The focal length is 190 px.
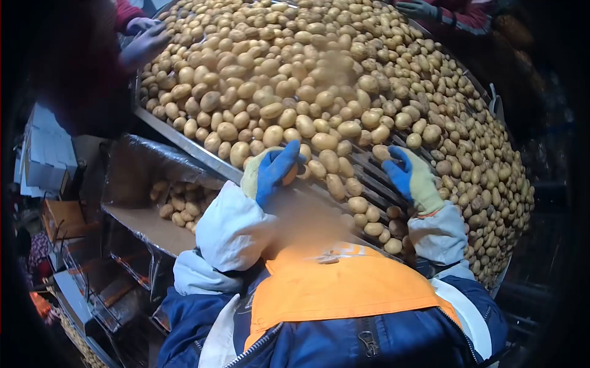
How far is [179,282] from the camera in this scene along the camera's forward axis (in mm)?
236

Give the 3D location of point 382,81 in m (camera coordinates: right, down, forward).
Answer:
(0.241, -0.275, 0.430)

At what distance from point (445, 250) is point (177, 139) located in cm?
62.0

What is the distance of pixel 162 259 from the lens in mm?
487

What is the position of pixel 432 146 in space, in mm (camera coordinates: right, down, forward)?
(428, -108, 471)

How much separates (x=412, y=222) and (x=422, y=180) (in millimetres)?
85

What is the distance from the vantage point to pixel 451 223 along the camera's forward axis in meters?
0.242

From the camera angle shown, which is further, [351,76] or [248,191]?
[351,76]

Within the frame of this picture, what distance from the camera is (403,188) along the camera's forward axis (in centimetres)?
31.9

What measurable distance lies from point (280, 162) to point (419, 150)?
19.20 inches

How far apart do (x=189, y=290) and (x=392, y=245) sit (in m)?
0.464

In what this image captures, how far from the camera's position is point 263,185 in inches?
10.65

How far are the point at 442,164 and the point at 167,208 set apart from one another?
3.148 feet

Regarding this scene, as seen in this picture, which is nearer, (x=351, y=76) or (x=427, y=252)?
(x=427, y=252)

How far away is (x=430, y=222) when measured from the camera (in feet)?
0.857

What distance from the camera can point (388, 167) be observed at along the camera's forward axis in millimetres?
353

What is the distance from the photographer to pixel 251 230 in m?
0.259

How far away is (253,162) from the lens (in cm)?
30.2

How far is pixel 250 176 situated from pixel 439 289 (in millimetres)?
341

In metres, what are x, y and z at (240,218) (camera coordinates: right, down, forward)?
(-0.077, 0.052, 0.251)
